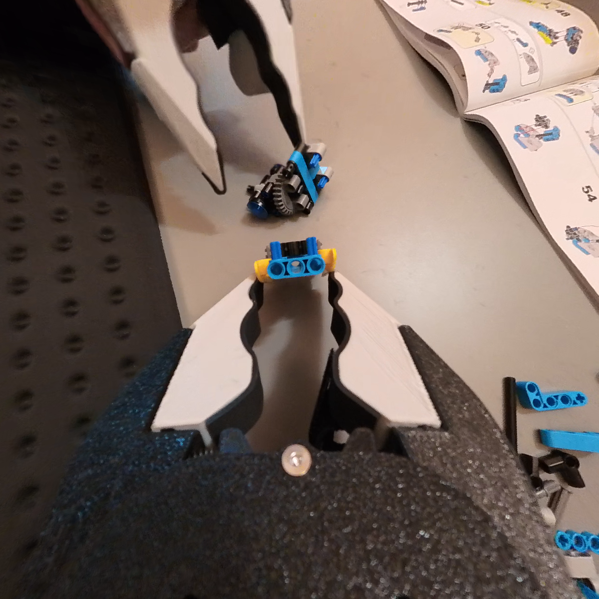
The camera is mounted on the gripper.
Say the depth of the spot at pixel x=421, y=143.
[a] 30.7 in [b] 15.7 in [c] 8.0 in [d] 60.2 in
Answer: [c] 8.0 in
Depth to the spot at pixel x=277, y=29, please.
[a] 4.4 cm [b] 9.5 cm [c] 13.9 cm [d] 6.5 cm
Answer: [c] 13.9 cm
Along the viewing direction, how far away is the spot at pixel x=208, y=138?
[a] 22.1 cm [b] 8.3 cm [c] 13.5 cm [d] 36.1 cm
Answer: [c] 13.5 cm
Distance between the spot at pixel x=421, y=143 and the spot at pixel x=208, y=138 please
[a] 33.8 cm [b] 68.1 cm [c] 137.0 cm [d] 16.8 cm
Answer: [d] 16.8 cm
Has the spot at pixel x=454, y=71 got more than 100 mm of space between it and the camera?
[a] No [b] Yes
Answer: [b] Yes
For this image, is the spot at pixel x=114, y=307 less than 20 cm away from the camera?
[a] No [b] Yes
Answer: [b] Yes
